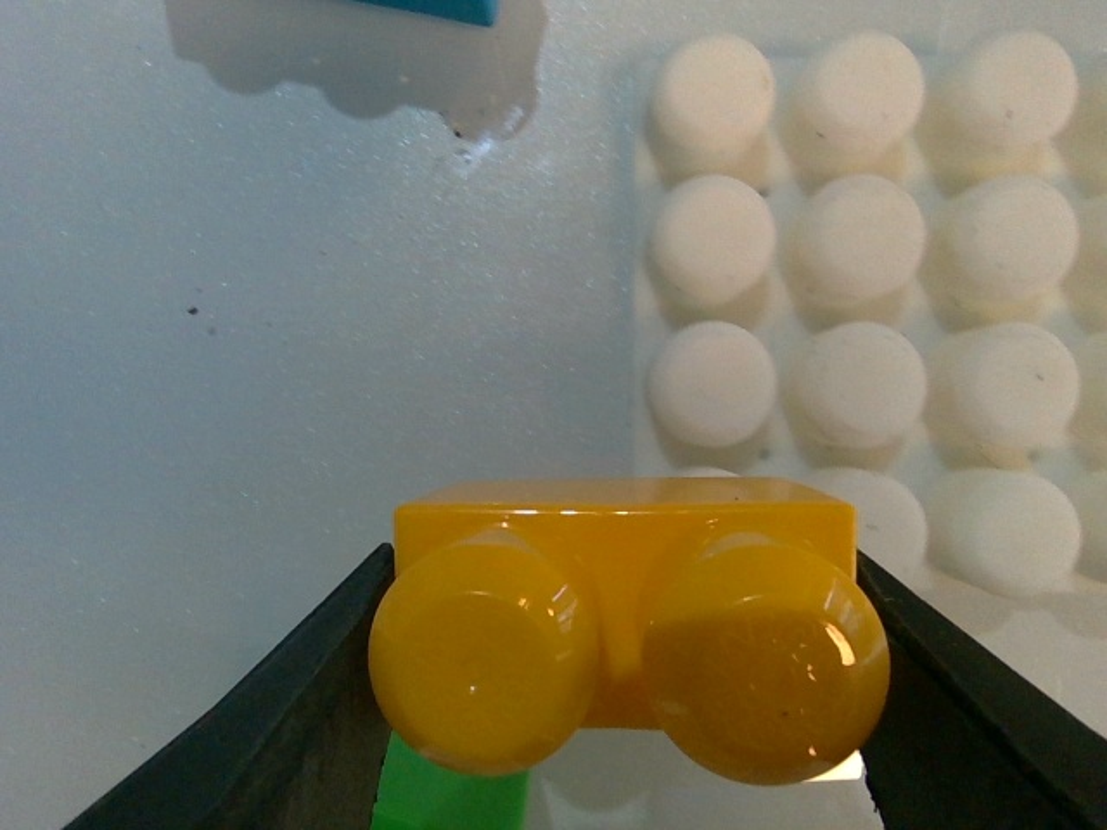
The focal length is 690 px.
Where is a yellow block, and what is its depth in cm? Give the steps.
Location: (694, 609)
Edges: (372, 631), (881, 631)
Apparent size = 881 - 372 = 509 px
Actual size ≈ 5.5 cm
Depth = focal length × actual size / apparent size = 690 × 5.5 / 509 = 7.5 cm
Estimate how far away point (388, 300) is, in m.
0.174
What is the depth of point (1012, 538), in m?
0.141
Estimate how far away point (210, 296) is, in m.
0.175
